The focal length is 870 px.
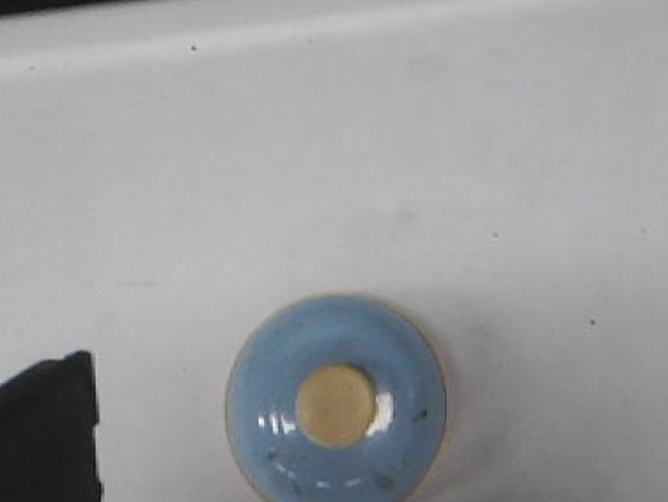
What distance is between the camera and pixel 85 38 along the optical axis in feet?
0.933

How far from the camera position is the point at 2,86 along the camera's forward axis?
281 millimetres

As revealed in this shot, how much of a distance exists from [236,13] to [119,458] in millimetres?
143

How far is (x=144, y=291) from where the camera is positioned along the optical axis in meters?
0.267

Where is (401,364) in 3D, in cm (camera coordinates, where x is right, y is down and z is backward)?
(1.8, 3.0, -22.9)

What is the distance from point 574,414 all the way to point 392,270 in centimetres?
6.9

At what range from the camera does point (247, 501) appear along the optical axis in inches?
10.03

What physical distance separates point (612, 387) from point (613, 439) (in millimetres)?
15

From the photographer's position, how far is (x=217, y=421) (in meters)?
0.259

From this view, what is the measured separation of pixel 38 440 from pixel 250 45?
0.692 feet

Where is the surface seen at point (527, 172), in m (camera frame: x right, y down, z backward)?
(0.062, -0.025, -0.273)

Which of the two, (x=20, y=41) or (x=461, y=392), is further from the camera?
(x=20, y=41)

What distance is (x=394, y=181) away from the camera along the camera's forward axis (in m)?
0.273

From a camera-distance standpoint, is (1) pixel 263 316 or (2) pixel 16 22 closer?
(1) pixel 263 316

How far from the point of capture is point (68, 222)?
272 mm

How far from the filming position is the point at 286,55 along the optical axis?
28.2 cm

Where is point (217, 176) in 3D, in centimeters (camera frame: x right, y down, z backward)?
(-3.6, -2.3, -27.4)

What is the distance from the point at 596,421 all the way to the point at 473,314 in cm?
4.8

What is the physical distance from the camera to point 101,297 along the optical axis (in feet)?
0.875

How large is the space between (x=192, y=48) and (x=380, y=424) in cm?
13.8
